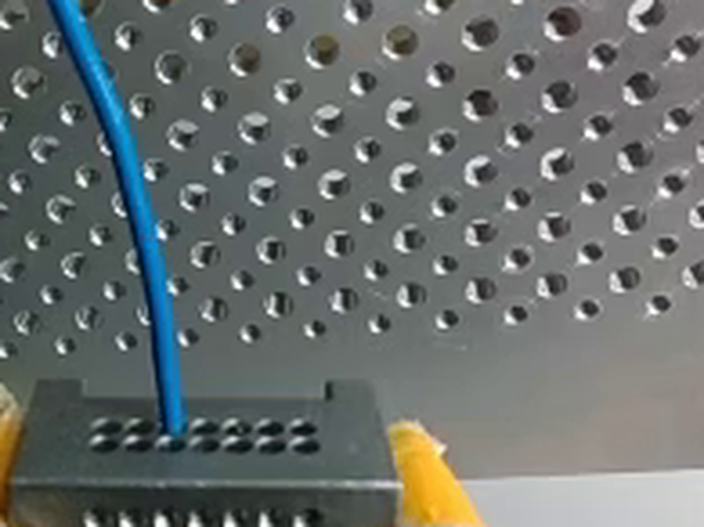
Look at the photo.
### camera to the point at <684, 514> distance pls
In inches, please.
It's about 16 inches away.

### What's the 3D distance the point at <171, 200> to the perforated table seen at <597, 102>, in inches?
Estimated: 5 inches.

